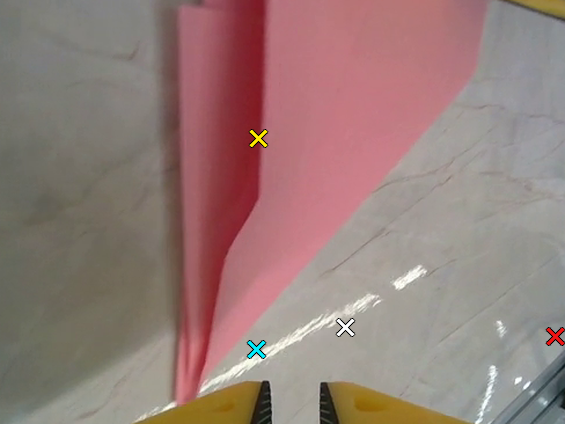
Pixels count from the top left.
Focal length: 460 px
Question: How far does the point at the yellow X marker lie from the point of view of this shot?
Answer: 4.1 inches

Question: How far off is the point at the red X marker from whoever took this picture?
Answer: 10.7 inches

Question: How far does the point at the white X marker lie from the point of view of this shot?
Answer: 5.7 inches

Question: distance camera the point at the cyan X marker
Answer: 4.9 inches

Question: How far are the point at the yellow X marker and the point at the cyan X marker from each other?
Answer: 2.3 inches

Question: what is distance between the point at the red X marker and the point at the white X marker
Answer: 7.8 inches

